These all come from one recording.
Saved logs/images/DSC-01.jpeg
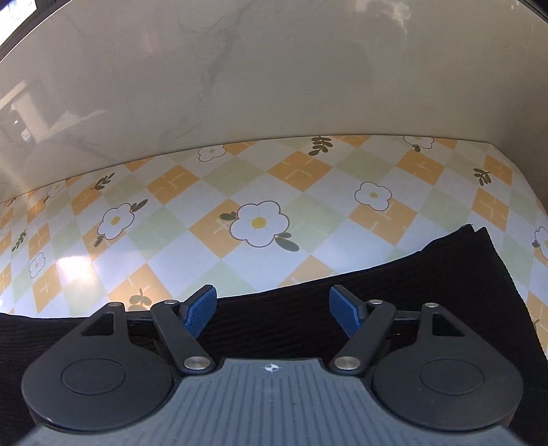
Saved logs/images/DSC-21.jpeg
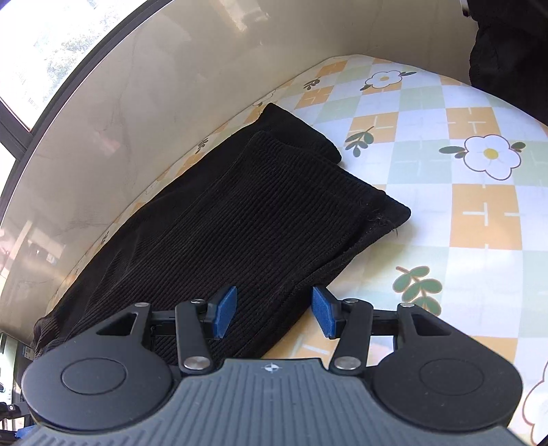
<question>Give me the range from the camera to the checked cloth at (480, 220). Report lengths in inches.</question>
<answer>~4.8 inches.</answer>
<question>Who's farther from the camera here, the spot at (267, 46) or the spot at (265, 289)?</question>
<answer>The spot at (267, 46).</answer>
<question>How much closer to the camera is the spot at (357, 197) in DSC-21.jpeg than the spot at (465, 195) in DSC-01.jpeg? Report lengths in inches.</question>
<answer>2.9 inches.</answer>
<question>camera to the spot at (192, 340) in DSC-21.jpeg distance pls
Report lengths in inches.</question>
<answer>~2.6 inches.</answer>
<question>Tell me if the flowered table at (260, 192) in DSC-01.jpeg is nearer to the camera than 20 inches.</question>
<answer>Yes.</answer>
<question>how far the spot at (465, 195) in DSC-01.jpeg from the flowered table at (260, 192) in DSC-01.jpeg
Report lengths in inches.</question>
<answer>~9.3 inches.</answer>
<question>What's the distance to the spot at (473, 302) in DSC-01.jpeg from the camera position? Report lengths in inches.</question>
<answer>~5.9 inches.</answer>
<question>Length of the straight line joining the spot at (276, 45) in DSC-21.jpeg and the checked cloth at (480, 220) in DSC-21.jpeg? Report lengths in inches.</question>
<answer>~17.2 inches.</answer>
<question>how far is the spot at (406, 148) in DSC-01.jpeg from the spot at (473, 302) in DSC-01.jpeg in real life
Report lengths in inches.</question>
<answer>~8.3 inches.</answer>
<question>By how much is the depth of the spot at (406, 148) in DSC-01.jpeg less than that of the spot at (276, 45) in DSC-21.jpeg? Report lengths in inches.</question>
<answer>3.9 inches.</answer>
